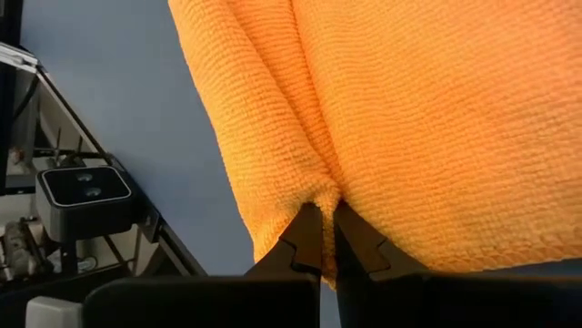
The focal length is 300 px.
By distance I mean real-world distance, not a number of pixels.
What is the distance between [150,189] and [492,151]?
174 mm

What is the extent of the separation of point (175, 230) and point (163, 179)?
3.1 cm

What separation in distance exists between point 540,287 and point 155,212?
18.0 cm

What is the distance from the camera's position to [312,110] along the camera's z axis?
113 millimetres

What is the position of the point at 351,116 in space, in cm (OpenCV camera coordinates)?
(2.1, -1.7, 10.4)

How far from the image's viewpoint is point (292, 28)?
12.0 cm

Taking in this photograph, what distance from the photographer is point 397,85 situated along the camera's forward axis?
9.9 cm

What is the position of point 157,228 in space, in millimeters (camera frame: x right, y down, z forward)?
(-81, 38, 176)

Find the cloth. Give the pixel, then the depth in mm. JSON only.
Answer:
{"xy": [320, 195], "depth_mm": 100}

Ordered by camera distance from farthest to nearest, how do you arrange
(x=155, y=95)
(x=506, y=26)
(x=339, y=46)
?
(x=155, y=95) > (x=339, y=46) > (x=506, y=26)

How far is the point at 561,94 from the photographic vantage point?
7.4 centimetres

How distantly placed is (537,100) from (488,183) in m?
0.025

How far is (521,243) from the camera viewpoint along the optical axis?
0.080m

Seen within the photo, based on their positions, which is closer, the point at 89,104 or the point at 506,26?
the point at 506,26

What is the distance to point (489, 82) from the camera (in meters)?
0.083

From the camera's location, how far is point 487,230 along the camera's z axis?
0.083 meters

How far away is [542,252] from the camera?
0.078 metres

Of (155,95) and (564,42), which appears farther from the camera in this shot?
(155,95)
